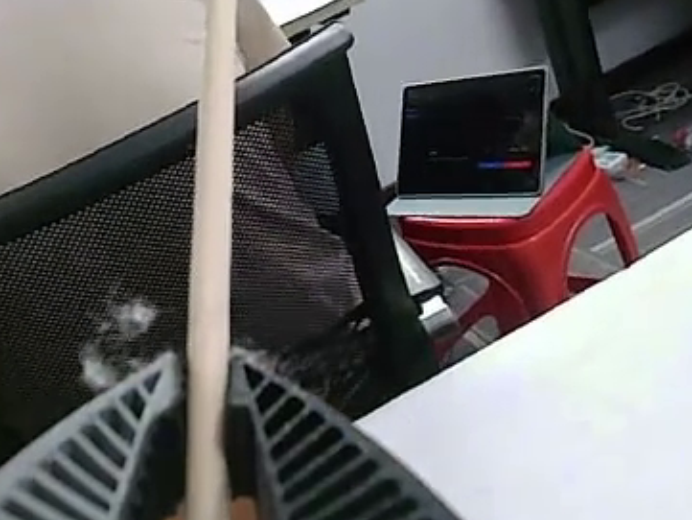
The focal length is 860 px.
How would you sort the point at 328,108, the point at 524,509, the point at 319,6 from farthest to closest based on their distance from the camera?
1. the point at 319,6
2. the point at 328,108
3. the point at 524,509

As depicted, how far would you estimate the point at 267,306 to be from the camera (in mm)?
662

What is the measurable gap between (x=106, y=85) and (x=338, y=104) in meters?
0.182

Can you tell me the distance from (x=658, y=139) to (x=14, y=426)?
6.186 feet

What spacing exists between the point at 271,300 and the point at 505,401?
0.769 feet

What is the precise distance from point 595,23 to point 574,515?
2.086 metres

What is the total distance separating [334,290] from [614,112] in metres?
1.889

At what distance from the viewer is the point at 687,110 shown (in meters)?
2.250

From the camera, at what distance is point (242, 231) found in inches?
24.68

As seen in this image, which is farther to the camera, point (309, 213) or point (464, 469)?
point (309, 213)

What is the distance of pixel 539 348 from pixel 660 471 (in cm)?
11.1

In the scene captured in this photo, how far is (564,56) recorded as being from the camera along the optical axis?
225.3cm

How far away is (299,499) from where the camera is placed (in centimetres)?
10.0

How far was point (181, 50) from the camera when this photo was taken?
65.9 centimetres

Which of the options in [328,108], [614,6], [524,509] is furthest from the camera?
[614,6]

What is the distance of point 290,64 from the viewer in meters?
0.551

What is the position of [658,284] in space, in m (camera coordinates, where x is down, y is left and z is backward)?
(0.013, -0.172, -0.507)

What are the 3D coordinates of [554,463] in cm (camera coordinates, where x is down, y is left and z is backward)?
(9.6, -9.8, -43.2)

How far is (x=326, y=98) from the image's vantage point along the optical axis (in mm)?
593

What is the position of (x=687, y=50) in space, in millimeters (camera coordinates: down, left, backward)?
(-555, -896, -2386)

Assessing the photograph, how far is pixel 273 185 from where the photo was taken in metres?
0.622

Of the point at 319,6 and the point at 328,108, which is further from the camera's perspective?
the point at 319,6

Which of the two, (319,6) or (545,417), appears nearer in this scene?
(545,417)
